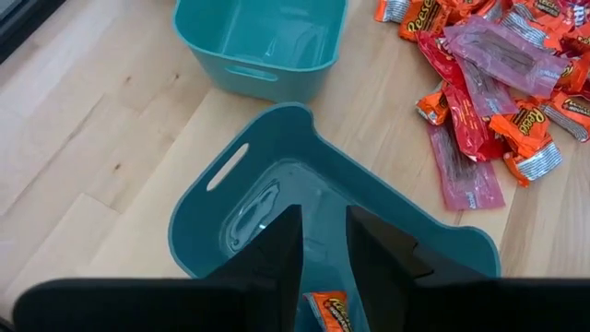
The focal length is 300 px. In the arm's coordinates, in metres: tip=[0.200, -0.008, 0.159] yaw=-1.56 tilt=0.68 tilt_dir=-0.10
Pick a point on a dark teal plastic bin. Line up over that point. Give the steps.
Dark teal plastic bin: pixel (291, 170)
Going straight down, the gripper lands at: (292, 249)
Offset right in the picture ≈ 0.000 m
Offset up in the picture ≈ 0.075 m
Picture right, in the arm's axes = (cos(yaw), sin(yaw)) = (cos(-1.56), sin(-1.56)) = (0.011, -1.000)
Picture up, in the arm's axes = (-sin(yaw), cos(yaw)) = (1.000, 0.011)
Move = offset right × picture right + offset up × picture up = 0.000 × (0.011, -1.000) + 0.075 × (1.000, 0.011) = (0.075, 0.001) m
New position = tip + move = (0.200, -0.008) + (0.075, 0.001) = (0.275, -0.007) m
Length of the move = √(0.075² + 0.001²) = 0.075 m
Lined up already (within 0.02 m)? 0.075 ≥ 0.02, so no
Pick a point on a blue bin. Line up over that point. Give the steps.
Blue bin: pixel (263, 42)
Going straight down, the gripper lands at: (292, 249)
Offset right in the picture ≈ -0.034 m
Offset up in the picture ≈ 0.223 m
Picture right, in the arm's axes = (cos(yaw), sin(yaw)) = (cos(-1.56), sin(-1.56)) = (0.011, -1.000)
Picture up, in the arm's axes = (-sin(yaw), cos(yaw)) = (1.000, 0.011)
Move = offset right × picture right + offset up × picture up = -0.034 × (0.011, -1.000) + 0.223 × (1.000, 0.011) = (0.223, 0.036) m
New position = tip + move = (0.200, -0.008) + (0.223, 0.036) = (0.423, 0.028) m
Length of the move = √(0.223² + 0.036²) = 0.226 m
Lined up already (within 0.02 m)? 0.226 ≥ 0.02, so no
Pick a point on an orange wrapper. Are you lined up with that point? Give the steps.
Orange wrapper: pixel (427, 15)
Going straight down, the gripper lands at: (292, 249)
Offset right in the picture ≈ 0.147 m
Offset up in the picture ≈ 0.250 m
Picture right, in the arm's axes = (cos(yaw), sin(yaw)) = (cos(-1.56), sin(-1.56)) = (0.011, -1.000)
Picture up, in the arm's axes = (-sin(yaw), cos(yaw)) = (1.000, 0.011)
Move = offset right × picture right + offset up × picture up = 0.147 × (0.011, -1.000) + 0.250 × (1.000, 0.011) = (0.252, -0.144) m
New position = tip + move = (0.200, -0.008) + (0.252, -0.144) = (0.452, -0.152) m
Length of the move = √(0.252² + (-0.144)²) = 0.290 m
Lined up (within 0.02 m)? 0.290 ≥ 0.02, so no
